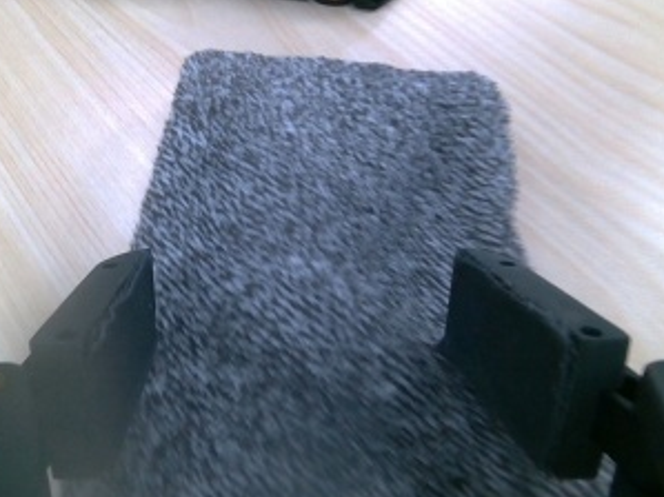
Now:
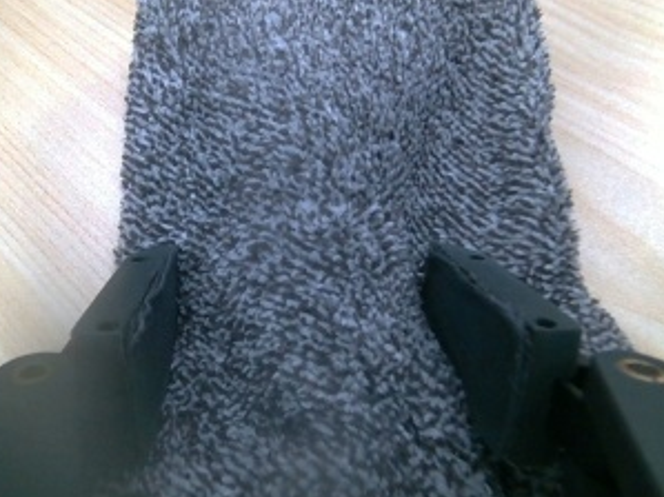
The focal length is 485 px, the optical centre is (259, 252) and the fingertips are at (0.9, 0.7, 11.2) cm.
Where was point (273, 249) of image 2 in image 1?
[265, 289]
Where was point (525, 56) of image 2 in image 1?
[496, 155]
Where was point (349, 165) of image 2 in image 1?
[332, 232]
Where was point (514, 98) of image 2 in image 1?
[485, 188]
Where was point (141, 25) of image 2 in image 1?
[180, 92]
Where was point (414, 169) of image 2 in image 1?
[400, 237]
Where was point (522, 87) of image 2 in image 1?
[493, 181]
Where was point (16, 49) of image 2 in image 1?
[77, 88]
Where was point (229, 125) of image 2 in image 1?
[239, 183]
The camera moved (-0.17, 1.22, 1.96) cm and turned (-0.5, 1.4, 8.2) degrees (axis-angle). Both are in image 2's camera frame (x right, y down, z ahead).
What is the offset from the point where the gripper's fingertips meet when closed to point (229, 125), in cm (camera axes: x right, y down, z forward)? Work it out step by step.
Same point in image 1: (239, 183)
Lens distortion: small
Corrected for the turn = (239, 183) rotated by (0.5, -1.4, -8.2) degrees = (217, 183)
Shift in y = 183 − 125 = 58 px
Pixels from centre = 183 − 252 = -69 px
Depth = (focal length × move down − pixels from centre × move ahead) / shift = (485 × 1.22 − (-69) × 1.96) / 58 = (591.7 − (-135.24)) / 58 = 726.94 / 58 = 12.5 cm
Right of the camera = (x − centre x) × depth / focal length = (229 − 259) × 12.5 / 485 = -0.8 cm
Down from the camera = (y − centre y) × depth / focal length = (125 − 252) × 12.5 / 485 = -3.3 cm
From the fingertips = (right, down, depth) − fingertips = (-0.8, -3.3, 12.5) − (0.9, 0.7, 11.2) = (-1.7, -4.0, 1.3) cm
Would the fingertips close on that exact spot? no
